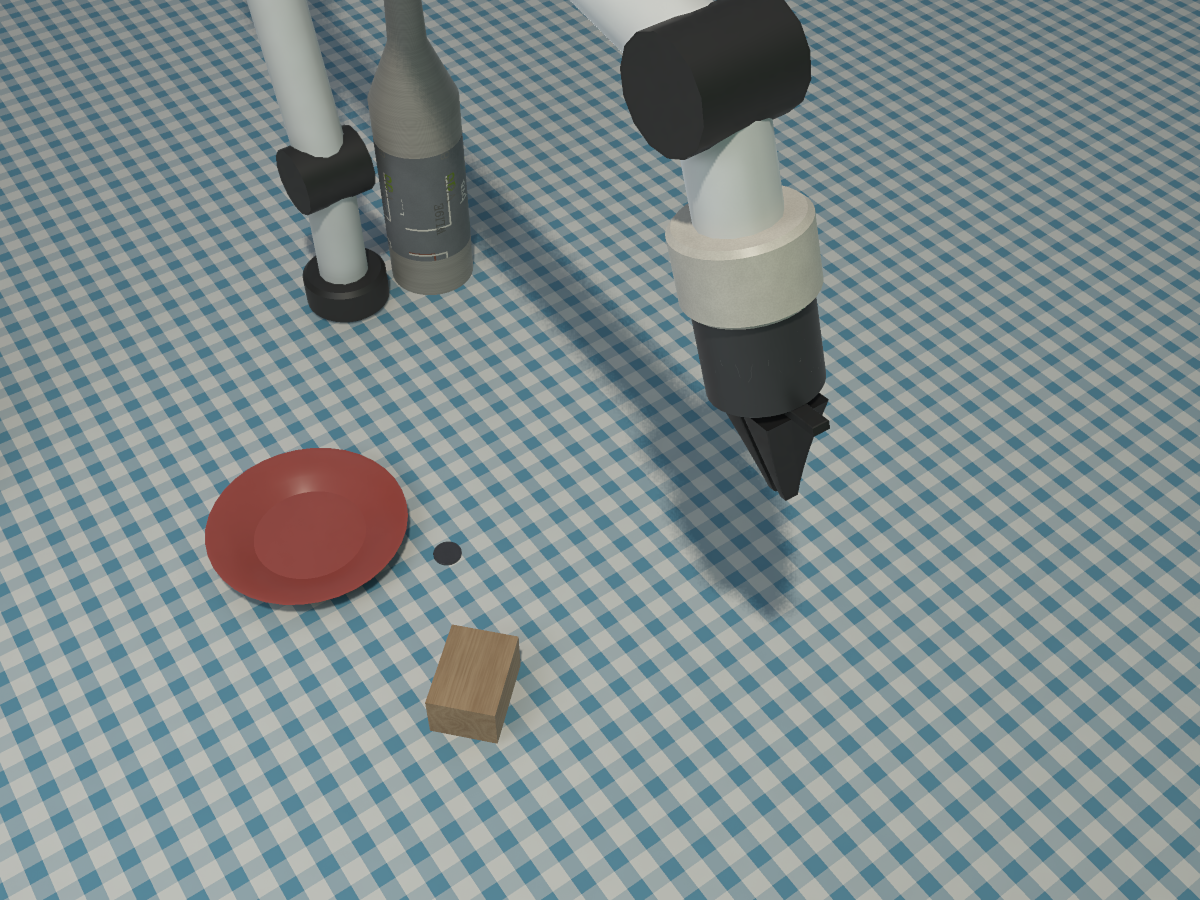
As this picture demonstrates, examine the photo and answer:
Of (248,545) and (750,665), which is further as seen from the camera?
(248,545)

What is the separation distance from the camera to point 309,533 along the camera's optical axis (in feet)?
3.20

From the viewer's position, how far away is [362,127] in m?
1.34

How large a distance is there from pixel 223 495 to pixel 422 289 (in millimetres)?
288

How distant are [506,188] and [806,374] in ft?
2.36

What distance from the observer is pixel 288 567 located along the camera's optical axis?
953 millimetres

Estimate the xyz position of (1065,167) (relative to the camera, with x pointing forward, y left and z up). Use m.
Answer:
(1.310, -0.482, 0.293)

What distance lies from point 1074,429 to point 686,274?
0.60 meters

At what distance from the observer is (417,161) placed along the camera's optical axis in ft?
3.47

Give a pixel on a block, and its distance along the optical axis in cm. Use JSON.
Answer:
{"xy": [473, 684], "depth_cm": 84.9}

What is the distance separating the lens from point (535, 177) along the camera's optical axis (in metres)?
1.29

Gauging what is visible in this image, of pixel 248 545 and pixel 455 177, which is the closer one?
pixel 248 545

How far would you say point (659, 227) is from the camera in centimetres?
123.7

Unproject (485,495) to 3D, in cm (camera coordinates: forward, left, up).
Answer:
(100.7, 9.1, -3.6)

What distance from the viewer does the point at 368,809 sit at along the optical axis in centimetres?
82.8

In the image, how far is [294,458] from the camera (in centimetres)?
100.9

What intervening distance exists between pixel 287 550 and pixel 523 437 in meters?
0.21
